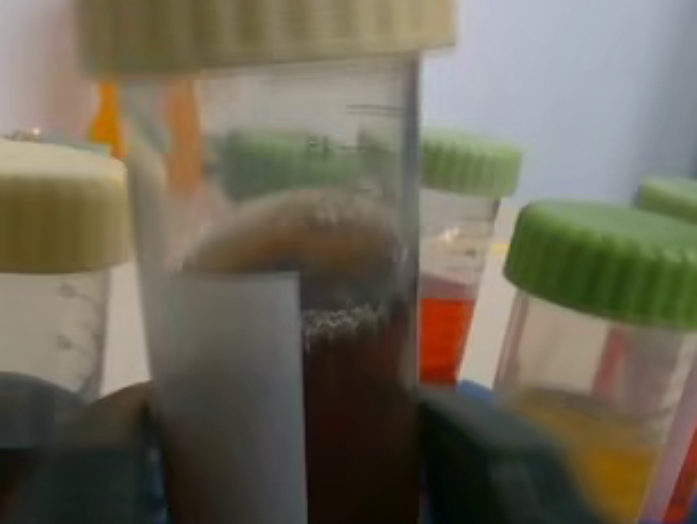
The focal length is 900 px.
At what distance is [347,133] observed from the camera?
79 millimetres

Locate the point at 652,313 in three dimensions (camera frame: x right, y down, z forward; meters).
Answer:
(0.045, 0.008, 0.144)

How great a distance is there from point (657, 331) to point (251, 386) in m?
0.085

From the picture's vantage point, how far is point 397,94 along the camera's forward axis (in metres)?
0.081

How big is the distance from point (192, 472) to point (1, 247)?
0.041 meters

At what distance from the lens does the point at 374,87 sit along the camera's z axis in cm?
7.9

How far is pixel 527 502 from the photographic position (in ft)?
0.249

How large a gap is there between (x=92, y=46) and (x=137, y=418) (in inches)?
1.44

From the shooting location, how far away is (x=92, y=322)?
0.126 metres

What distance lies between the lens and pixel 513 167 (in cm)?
23.8

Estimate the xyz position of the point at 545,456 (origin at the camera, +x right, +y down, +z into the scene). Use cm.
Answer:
(1.7, 1.7, 8.1)

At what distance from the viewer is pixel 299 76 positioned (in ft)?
0.249

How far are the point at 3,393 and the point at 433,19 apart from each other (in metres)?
0.076

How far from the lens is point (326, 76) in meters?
0.077

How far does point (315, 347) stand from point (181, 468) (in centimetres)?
2.0

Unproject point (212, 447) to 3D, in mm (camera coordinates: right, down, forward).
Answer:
(-13, 18, 86)

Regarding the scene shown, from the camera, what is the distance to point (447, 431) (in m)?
0.089
